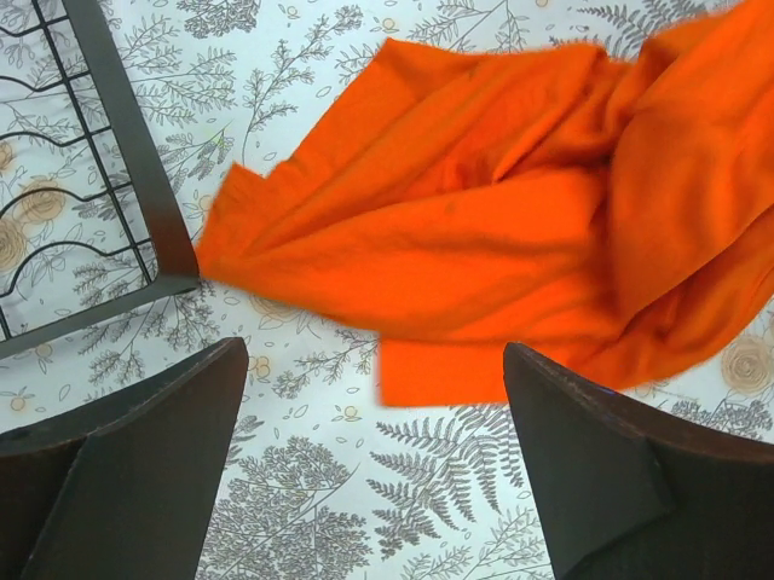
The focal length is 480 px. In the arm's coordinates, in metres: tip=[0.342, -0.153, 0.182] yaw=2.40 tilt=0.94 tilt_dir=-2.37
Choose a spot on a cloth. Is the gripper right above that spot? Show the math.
Cloth: pixel (565, 199)
Where the gripper would land: (355, 337)
Error right in the picture ≈ 0.125 m
Error up in the picture ≈ 0.084 m
Picture right, in the arm's axes = (cos(yaw), sin(yaw)) = (cos(2.40), sin(2.40)) = (-0.737, 0.675)
Picture up, in the arm's axes = (-sin(yaw), cos(yaw)) = (-0.675, -0.737)
Move = error right · picture right + error up · picture up = 0.125 · (-0.737, 0.675) + 0.084 · (-0.675, -0.737) = (-0.149, 0.022) m
Target = tip + move = (0.342, -0.153) + (-0.149, 0.022) = (0.193, -0.131) m
Distance to move = √((-0.149)² + 0.022²) = 0.151 m
Lined up (within 0.02 m)? 0.151 ≥ 0.02, so no
